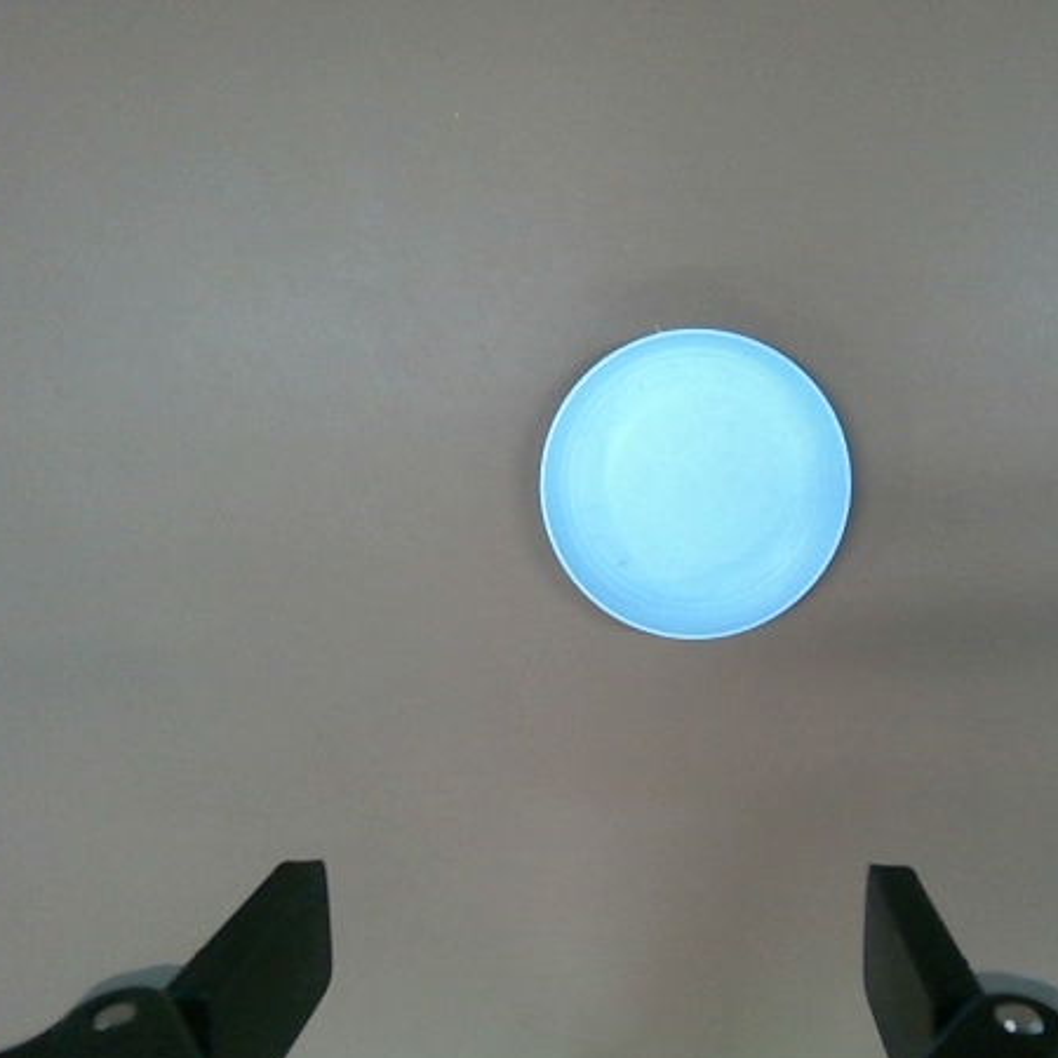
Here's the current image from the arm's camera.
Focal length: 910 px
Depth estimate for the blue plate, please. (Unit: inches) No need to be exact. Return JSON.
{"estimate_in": 24}
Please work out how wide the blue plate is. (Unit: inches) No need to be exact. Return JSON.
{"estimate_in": 8}
